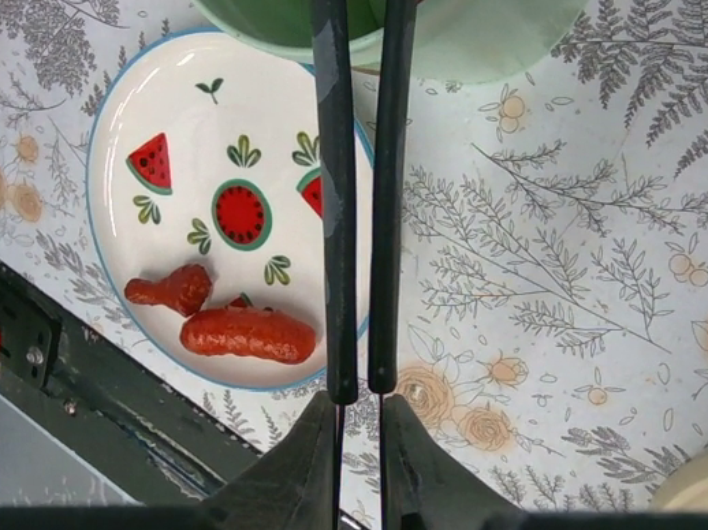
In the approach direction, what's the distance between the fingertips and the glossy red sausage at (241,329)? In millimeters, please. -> Approx. 136 mm
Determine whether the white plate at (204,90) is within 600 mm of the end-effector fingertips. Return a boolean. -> True
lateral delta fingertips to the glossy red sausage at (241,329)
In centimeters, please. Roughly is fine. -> 7 cm to the left
